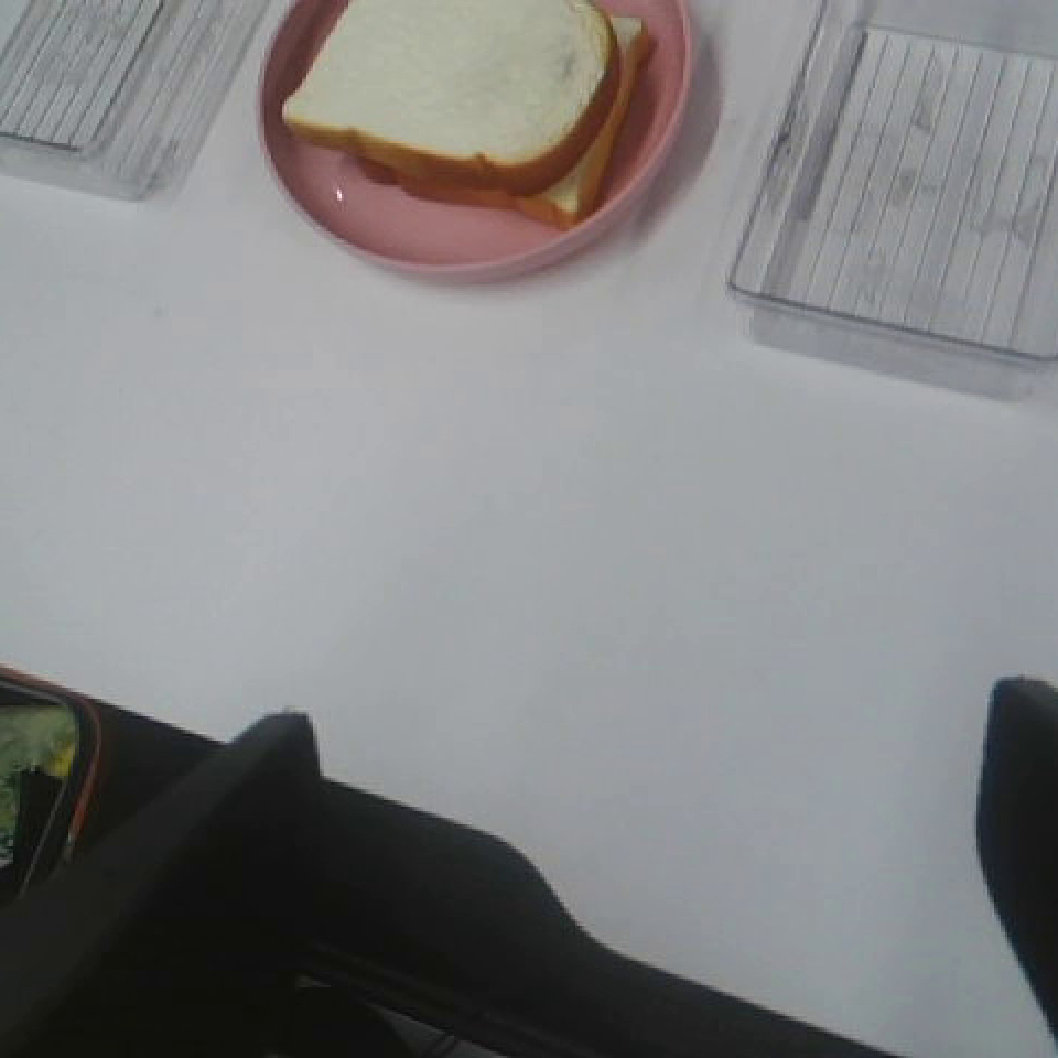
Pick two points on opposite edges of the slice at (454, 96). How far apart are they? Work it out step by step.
Actual size ≈ 14.2 cm
Edges: (289, 96), (613, 96)
Size in the image = 613 - 289 = 324 px
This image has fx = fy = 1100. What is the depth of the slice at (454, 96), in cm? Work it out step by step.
Depth = focal length * actual size / size in the image = 1100 * 14.2 / 324 = 48.2 cm
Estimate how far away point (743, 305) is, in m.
0.484
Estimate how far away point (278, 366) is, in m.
0.502
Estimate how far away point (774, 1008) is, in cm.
39.5
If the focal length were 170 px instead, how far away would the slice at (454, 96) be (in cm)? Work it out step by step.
Depth = focal length * actual size / size in the image = 170 * 14.2 / 324 = 7.5 cm
